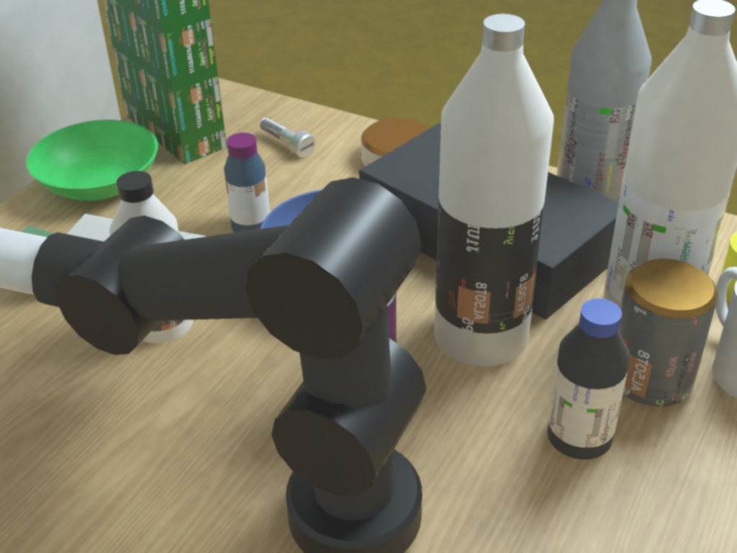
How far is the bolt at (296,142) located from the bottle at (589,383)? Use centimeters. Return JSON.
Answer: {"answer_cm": 52.6}
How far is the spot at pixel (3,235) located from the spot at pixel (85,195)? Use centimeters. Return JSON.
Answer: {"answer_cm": 26.5}
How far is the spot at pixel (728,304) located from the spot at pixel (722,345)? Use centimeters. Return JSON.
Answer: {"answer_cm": 11.2}
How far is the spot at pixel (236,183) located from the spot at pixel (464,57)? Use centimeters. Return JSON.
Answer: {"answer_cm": 229.7}
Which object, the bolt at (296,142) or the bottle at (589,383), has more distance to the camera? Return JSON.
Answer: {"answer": "bolt"}
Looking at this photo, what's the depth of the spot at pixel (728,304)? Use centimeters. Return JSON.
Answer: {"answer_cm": 95.5}
